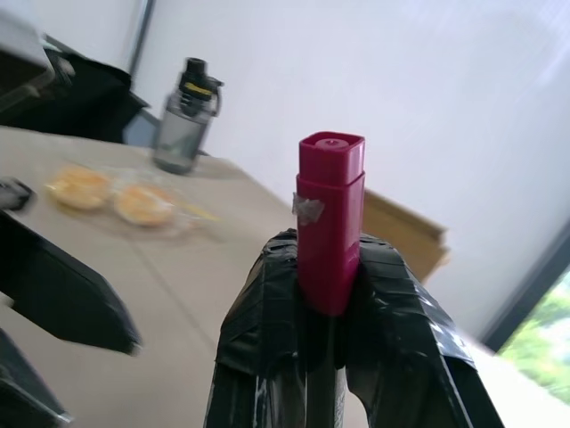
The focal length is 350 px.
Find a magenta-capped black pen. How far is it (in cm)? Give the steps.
Pixel: (330, 223)
Endpoints: (322, 313), (332, 132)
Apparent span = √((332 − 322)² + (313 − 132)²) = 181 px
Actual span ≈ 3.4 cm
Depth = focal length × actual span / apparent span = 350 × 3.4 / 181 = 6.6 cm
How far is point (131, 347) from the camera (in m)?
0.135
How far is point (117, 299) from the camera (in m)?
0.144
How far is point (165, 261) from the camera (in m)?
0.403
